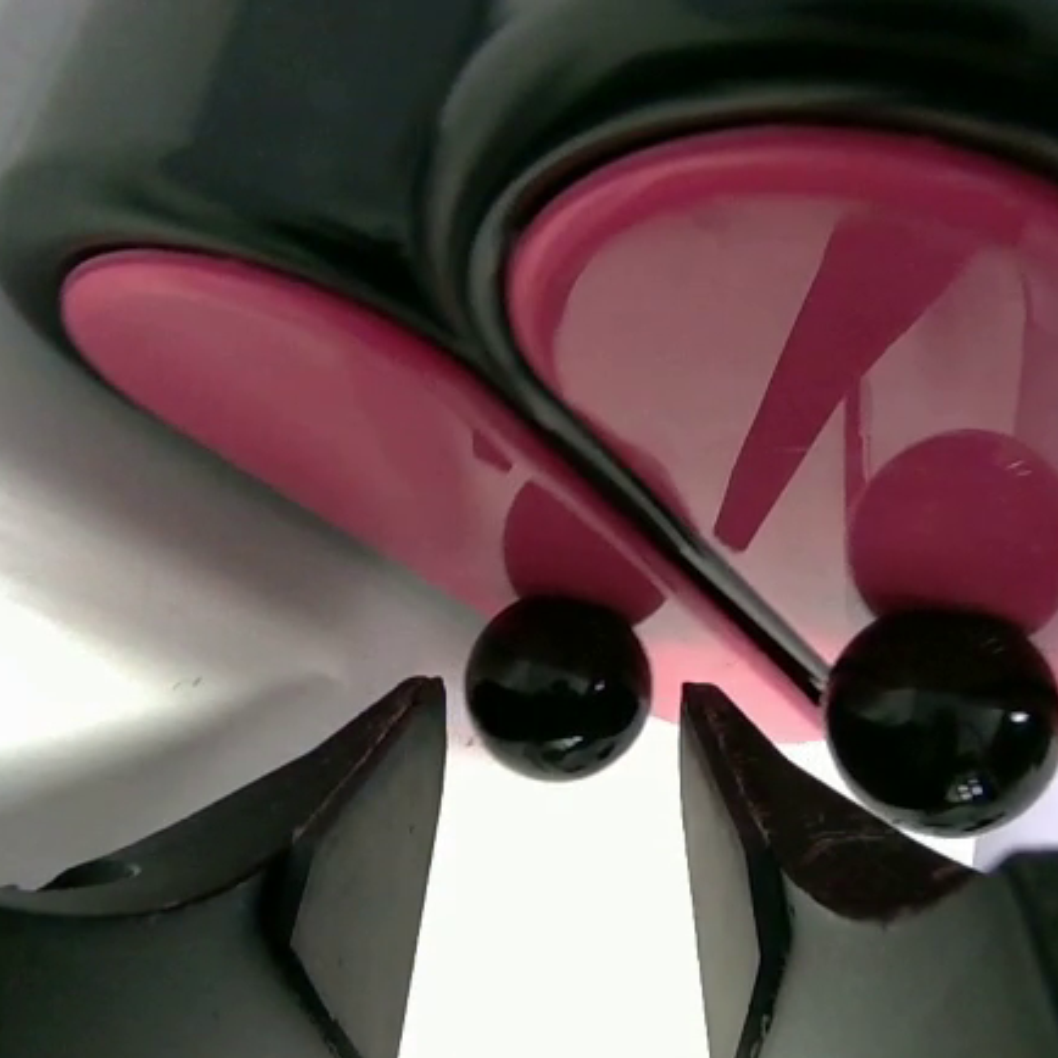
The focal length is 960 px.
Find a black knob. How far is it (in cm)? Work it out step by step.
Position in the image: (944, 720)
Edges: (944, 613), (944, 834)
Apparent size = 834 - 613 = 221 px
True size ≈ 2.8 cm
Distance from the camera = focal length * true size / apparent size = 960 * 2.8 / 221 = 12.2 cm
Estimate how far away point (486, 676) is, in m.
0.145
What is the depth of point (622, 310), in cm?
7.3
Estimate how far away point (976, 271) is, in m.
0.060
